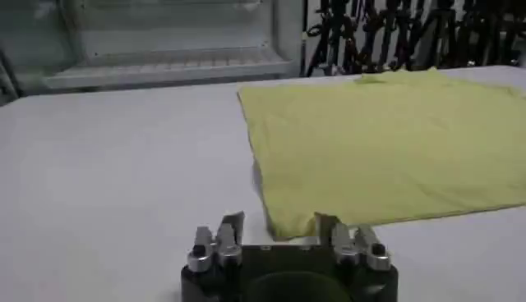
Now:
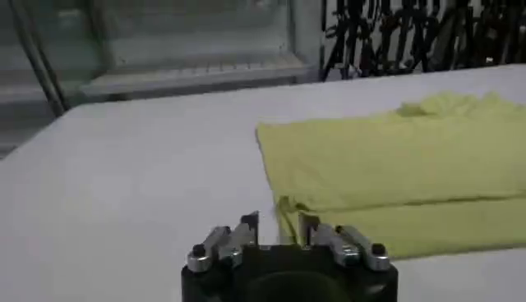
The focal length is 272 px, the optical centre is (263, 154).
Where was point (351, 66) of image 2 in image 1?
[334, 65]
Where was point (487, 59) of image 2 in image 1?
[469, 62]
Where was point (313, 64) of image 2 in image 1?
[295, 62]
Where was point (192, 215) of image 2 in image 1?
[124, 224]
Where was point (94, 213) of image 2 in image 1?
[0, 222]
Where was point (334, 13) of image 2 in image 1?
[317, 11]
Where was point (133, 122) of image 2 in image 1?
[85, 115]
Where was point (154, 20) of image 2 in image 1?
[130, 12]
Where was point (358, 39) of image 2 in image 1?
[342, 38]
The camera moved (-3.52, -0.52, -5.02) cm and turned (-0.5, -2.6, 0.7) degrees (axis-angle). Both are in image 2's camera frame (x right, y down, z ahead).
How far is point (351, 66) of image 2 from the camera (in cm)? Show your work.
Same point in image 1: (334, 65)
Lens distortion: small
Corrected for the turn = (334, 65) rotated by (0.5, 2.6, -0.7) degrees = (346, 60)
Disparity in y = 60 − 66 = -6 px, too small to triangulate
Depth by eye ≈ 123.2 cm
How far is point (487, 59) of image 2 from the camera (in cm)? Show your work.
Same point in image 1: (469, 62)
Lens distortion: small
Corrected for the turn = (469, 62) rotated by (0.5, 2.6, -0.7) degrees = (489, 53)
Disparity in y = 53 − 59 = -6 px, too small to triangulate
Depth by eye ≈ 121.1 cm
